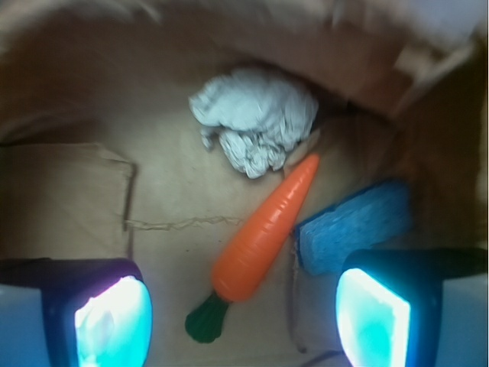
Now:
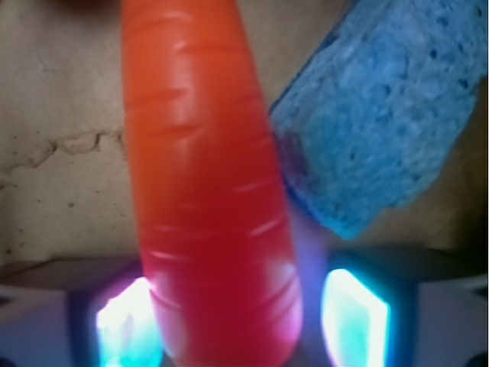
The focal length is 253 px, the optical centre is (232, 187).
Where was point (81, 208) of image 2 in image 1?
[223, 239]
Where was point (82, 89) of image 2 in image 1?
[239, 199]
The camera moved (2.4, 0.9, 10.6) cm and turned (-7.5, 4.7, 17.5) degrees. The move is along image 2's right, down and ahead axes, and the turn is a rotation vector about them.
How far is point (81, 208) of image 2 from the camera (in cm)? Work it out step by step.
Match in image 1: (223, 239)
Lens distortion: small
Corrected for the turn = (223, 239) rotated by (7.5, -4.7, -17.5) degrees = (214, 209)
Disparity in x = 214 - 81 = 133 px
Pixels from centre = 214 - 232 = -18 px
Depth = (focal length * move right - pixels from centre * move ahead) / disparity = (253 * 2.4 - (-18) * 10.6) / 133 = (607.2 - (-190.8)) / 133 = 798 / 133 = 6.0 cm
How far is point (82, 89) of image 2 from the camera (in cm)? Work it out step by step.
Match in image 1: (239, 199)
Lens distortion: too large to triangulate
Estimated depth ≈ 5.4 cm
